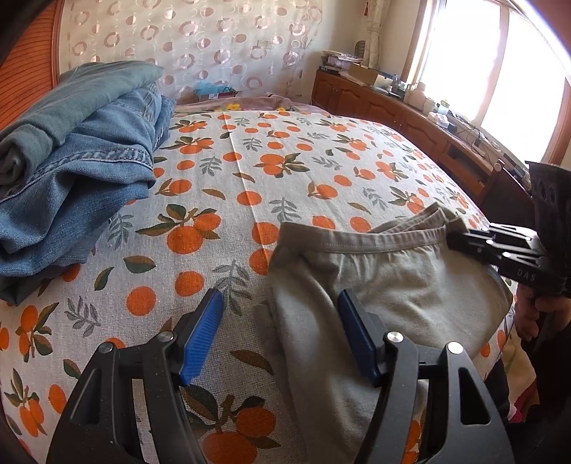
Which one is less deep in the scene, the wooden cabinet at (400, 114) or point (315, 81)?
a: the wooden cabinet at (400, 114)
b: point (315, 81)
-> a
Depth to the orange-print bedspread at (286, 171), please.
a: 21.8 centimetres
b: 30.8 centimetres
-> a
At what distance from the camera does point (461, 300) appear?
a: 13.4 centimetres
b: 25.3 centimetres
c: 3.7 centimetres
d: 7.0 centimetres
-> a
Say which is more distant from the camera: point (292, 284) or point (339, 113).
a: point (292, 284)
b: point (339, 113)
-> b
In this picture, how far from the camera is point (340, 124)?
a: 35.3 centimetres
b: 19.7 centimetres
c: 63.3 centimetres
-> a
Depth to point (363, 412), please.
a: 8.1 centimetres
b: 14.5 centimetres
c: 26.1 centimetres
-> a
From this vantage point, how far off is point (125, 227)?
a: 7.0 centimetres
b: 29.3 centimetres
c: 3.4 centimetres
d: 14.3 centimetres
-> d
